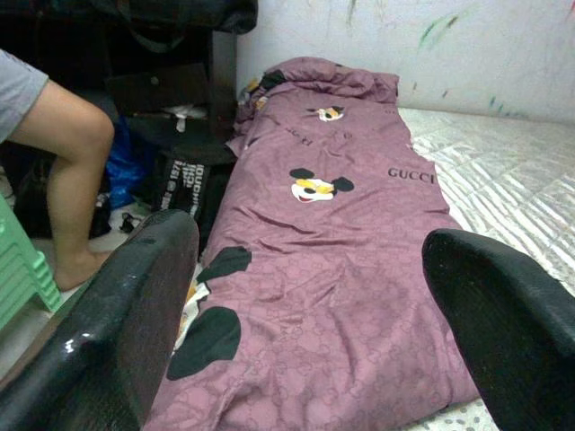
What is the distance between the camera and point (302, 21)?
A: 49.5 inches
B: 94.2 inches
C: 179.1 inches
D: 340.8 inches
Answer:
A
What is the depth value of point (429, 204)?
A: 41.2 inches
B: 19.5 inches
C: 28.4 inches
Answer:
C
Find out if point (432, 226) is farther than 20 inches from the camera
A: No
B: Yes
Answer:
B
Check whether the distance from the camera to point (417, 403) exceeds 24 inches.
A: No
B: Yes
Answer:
A
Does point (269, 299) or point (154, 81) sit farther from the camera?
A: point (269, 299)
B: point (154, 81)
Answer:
B
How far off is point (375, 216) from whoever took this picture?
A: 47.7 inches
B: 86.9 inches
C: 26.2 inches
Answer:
C
